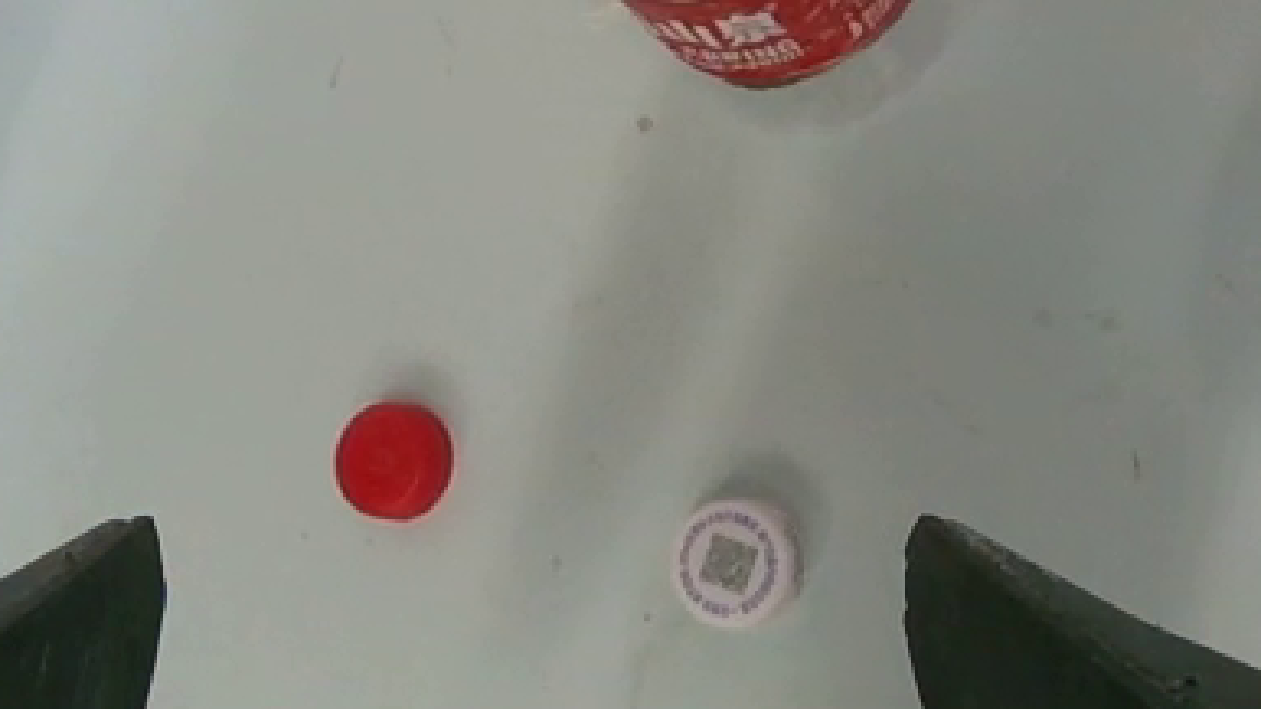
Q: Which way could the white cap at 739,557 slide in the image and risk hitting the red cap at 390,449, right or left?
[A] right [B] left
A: B
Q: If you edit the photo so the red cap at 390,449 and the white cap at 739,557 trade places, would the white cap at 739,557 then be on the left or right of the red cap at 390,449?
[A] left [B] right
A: A
